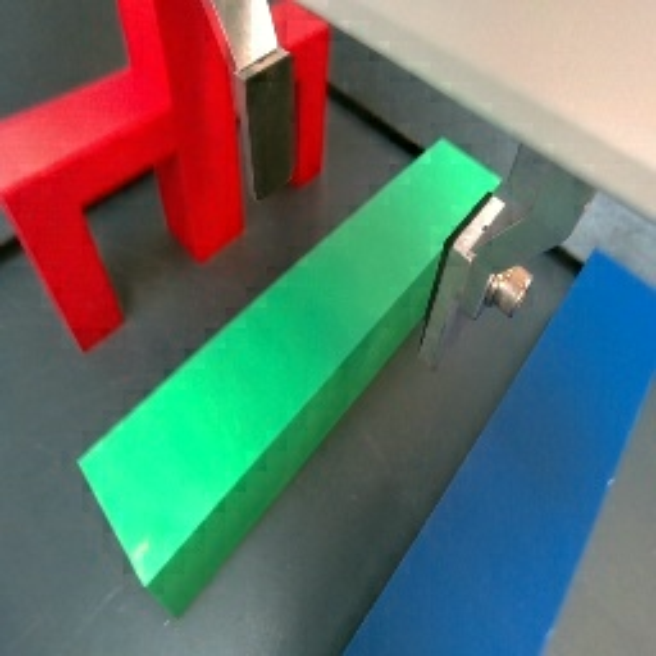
[INFO] the green bar estimated length: 19.4 cm
[INFO] breadth of the green bar: 5.3 cm
[INFO] real distance the red stepped block seen at (172,114) to the green bar seen at (183,480): 10.8 cm
